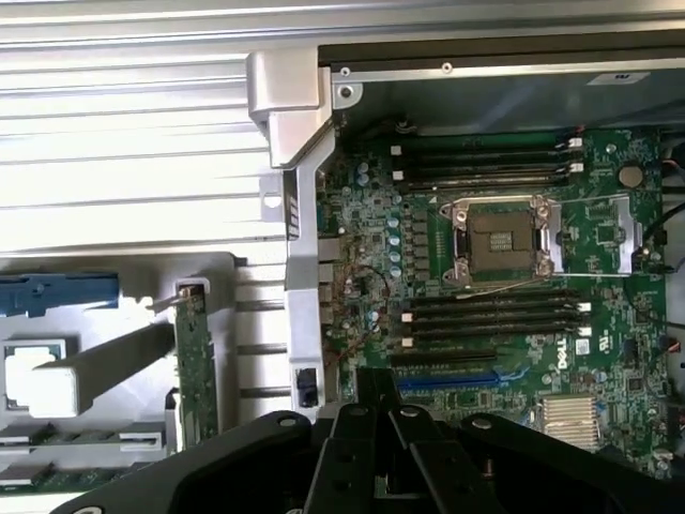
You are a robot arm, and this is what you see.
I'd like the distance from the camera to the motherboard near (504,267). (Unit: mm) Depth: 358 mm.
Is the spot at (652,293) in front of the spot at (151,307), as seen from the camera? No
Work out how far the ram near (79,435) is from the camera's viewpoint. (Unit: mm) 369 mm, roughly.
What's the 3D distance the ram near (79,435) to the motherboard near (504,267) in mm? Approximately 400 mm.
